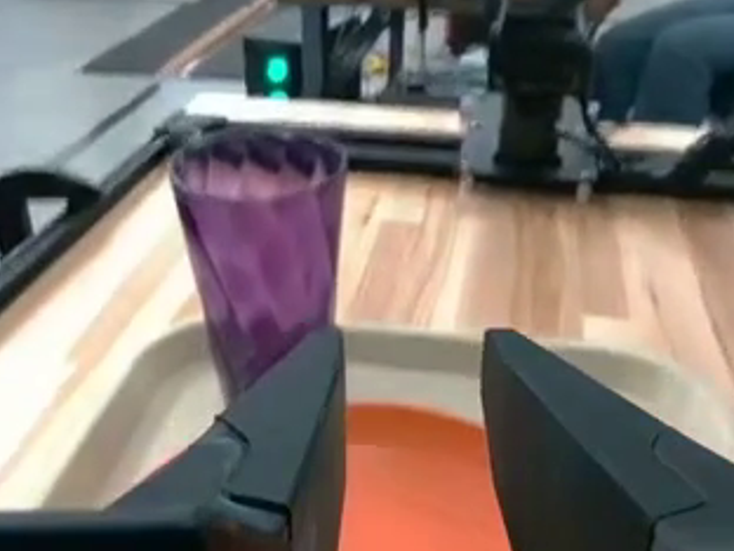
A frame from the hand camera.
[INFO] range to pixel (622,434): 7.4 centimetres.
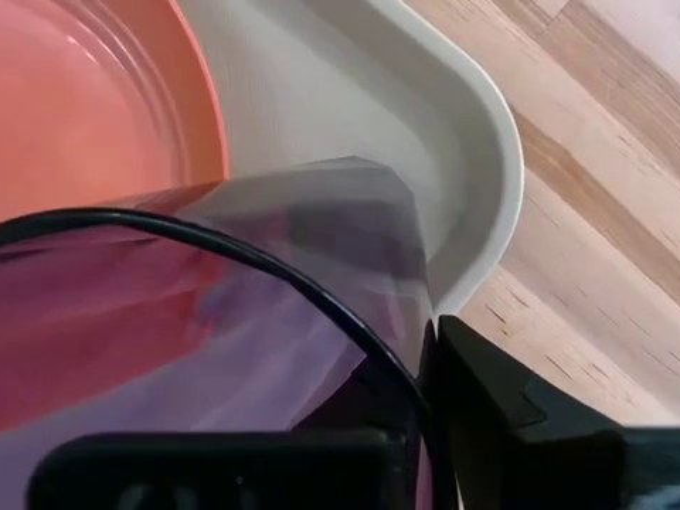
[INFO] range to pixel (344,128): 21.5 centimetres.
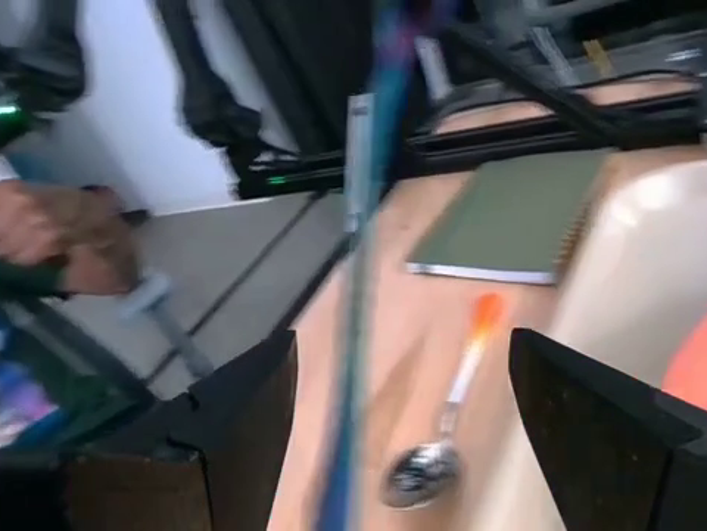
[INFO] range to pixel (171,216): 297.8 centimetres.
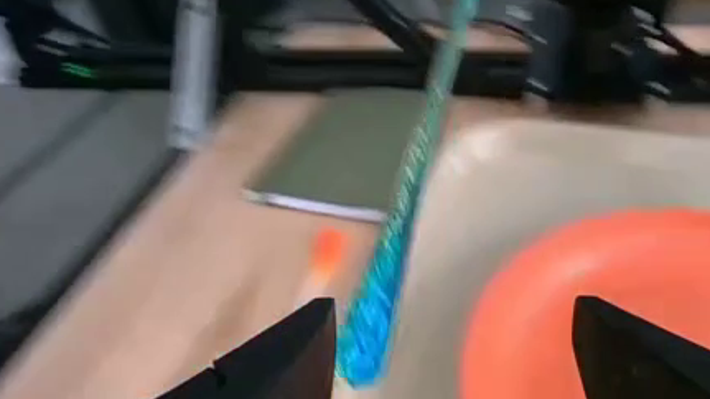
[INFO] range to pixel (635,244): 30.1 centimetres.
